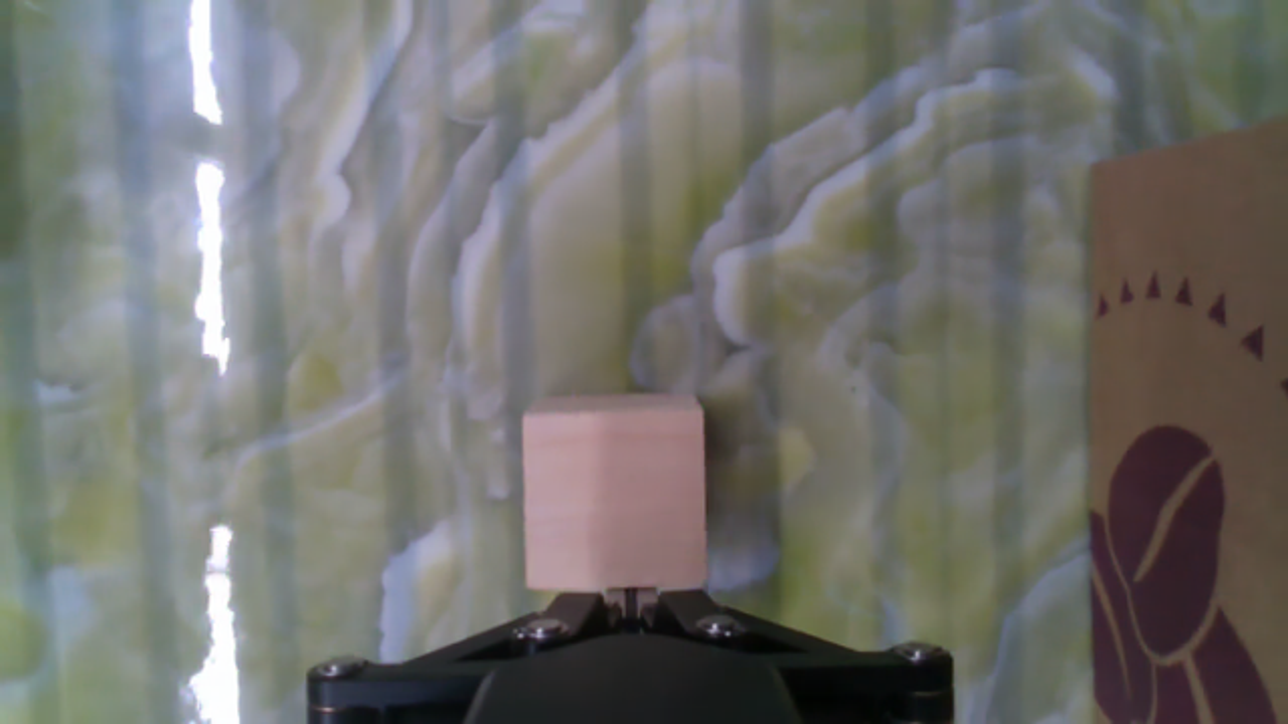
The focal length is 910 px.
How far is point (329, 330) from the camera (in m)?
0.295
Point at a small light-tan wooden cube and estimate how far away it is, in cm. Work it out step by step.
Location: (614, 459)
Edge pixels: (523, 494), (702, 490)
Apparent size = √((702 - 523)² + (494 - 490)²) = 179 px
Actual size ≈ 4.9 cm
Depth = focal length × actual size / apparent size = 910 × 4.9 / 179 = 24.9 cm
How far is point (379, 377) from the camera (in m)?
0.296
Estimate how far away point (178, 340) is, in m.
0.294
